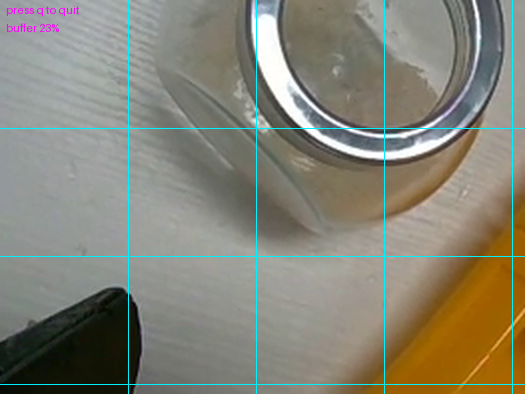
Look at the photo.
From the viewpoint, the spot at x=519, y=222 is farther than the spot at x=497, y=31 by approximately 3.1 inches.
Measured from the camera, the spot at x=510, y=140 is 12.2 inches away.
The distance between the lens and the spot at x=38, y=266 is 11.1 inches.
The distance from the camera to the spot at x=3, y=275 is 11.0 inches.
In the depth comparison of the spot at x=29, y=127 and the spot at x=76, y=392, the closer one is the spot at x=76, y=392.
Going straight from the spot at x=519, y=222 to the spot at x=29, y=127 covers 7.0 inches.
